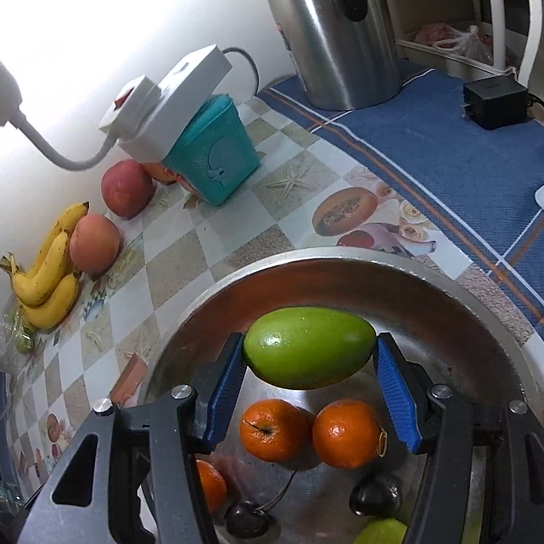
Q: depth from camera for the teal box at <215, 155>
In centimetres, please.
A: Maybe 22.1 centimetres.
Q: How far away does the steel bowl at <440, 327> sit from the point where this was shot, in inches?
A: The camera is 5.3 inches from the steel bowl at <440, 327>.
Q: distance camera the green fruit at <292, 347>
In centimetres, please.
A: Around 10.4 centimetres.
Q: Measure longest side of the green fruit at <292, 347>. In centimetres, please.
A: Best guess, 5.5 centimetres.
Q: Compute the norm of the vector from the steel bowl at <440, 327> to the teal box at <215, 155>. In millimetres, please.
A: approx 219 millimetres
